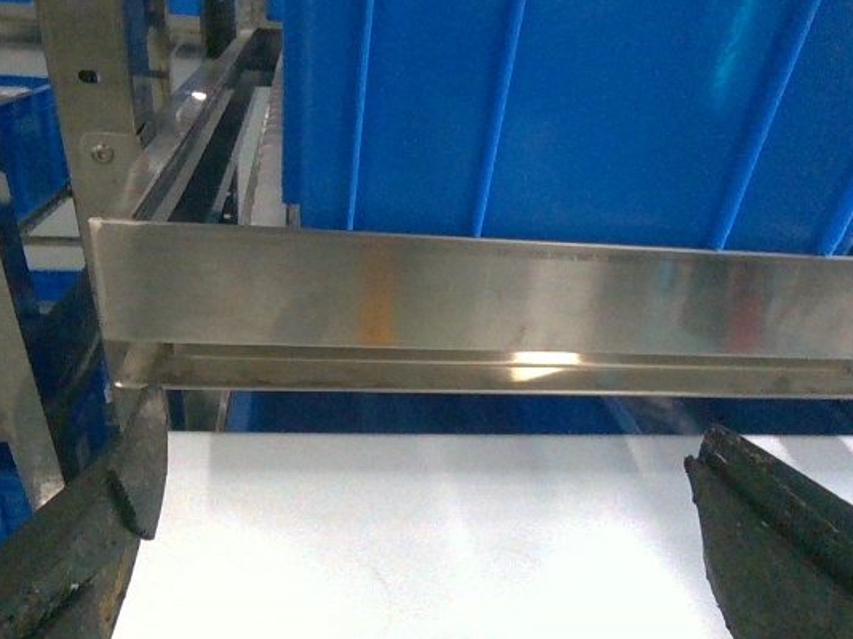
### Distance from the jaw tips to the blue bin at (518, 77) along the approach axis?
0.24 m

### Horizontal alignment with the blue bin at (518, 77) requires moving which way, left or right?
right

